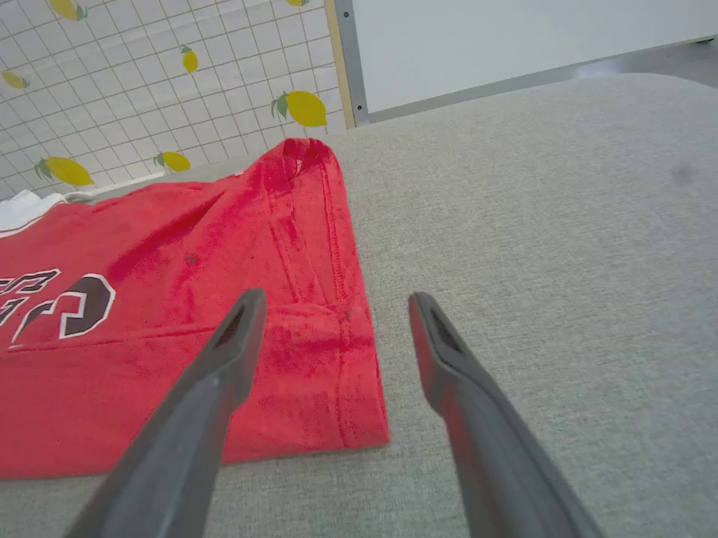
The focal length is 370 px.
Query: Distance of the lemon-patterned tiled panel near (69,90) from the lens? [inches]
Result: approx. 28.0 in
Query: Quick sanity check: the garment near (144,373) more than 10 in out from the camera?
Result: no
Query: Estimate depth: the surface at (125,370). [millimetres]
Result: approx. 189 mm
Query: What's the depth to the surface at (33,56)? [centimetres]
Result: approx. 65.6 cm
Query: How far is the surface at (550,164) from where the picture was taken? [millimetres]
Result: approx. 278 mm
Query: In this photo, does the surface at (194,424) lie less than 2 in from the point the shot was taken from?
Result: no
